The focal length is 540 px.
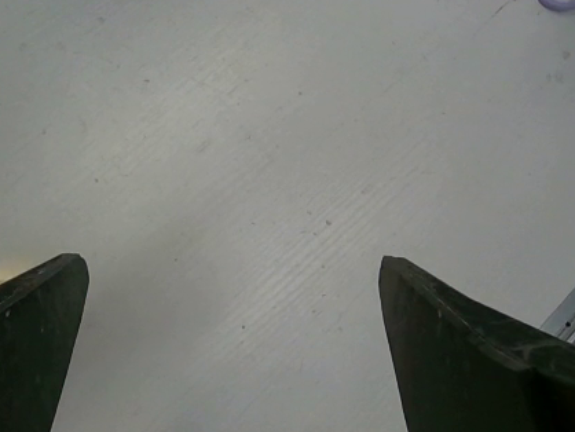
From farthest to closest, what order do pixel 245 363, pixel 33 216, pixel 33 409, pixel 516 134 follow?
pixel 516 134
pixel 245 363
pixel 33 216
pixel 33 409

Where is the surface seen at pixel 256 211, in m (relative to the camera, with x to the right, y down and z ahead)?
(-0.017, -0.003, 0.285)

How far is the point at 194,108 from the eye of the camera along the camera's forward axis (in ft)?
0.92

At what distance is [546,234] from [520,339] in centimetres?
27.1

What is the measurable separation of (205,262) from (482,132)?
180 mm

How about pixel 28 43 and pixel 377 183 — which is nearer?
pixel 28 43

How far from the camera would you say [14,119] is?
0.25 meters

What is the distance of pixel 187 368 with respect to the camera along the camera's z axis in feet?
0.89

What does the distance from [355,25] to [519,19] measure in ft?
0.36

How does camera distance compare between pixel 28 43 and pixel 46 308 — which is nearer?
pixel 46 308

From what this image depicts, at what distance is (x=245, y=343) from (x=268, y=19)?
0.17m

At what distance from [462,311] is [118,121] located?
21.3 cm

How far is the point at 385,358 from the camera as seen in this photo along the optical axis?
0.30m

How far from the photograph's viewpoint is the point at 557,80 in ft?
1.12

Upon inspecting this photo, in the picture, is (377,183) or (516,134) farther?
(516,134)

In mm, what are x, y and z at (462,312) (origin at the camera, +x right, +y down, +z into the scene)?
(32, 18, 102)

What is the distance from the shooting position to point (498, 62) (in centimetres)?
33.1

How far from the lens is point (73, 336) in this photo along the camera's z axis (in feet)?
0.46

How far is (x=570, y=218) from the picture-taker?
339 millimetres

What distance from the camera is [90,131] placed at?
263mm

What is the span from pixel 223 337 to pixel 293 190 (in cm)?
8.5

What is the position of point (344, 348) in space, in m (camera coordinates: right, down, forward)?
(0.030, 0.071, 0.295)

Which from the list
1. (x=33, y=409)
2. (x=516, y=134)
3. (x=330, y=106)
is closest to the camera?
(x=33, y=409)
